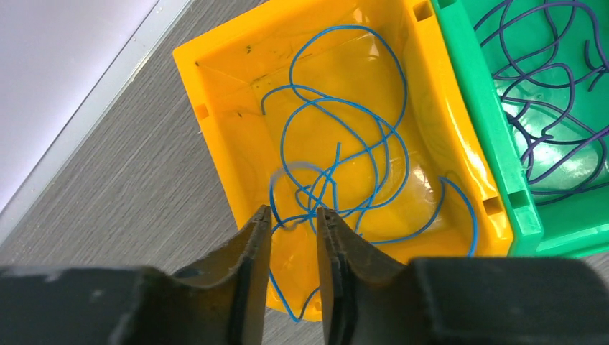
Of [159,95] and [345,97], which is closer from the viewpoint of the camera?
[345,97]

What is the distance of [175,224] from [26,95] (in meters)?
0.148

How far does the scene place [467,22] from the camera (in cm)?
12.6

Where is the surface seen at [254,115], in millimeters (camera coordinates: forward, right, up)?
(209, -34, 39)

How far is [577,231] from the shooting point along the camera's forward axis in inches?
6.16

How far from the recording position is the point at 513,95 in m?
0.190

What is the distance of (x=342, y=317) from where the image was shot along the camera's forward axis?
0.225 ft

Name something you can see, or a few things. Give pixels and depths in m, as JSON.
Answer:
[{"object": "yellow bin", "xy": [222, 143], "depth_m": 0.156}, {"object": "green bin", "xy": [488, 123], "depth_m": 0.128}]

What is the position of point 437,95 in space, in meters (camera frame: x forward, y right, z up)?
(0.134, 0.058, 0.033)

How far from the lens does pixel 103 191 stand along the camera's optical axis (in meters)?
0.269

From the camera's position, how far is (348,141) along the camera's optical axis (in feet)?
0.710

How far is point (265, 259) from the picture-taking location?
110mm

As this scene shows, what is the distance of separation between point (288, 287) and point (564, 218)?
156mm

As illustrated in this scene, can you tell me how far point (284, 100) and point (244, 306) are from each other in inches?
6.87

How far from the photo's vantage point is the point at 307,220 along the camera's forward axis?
0.223 m

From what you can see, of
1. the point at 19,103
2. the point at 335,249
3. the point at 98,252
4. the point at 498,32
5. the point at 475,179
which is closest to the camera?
the point at 335,249

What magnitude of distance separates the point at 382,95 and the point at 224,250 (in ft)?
0.521

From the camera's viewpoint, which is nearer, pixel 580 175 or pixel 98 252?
pixel 580 175
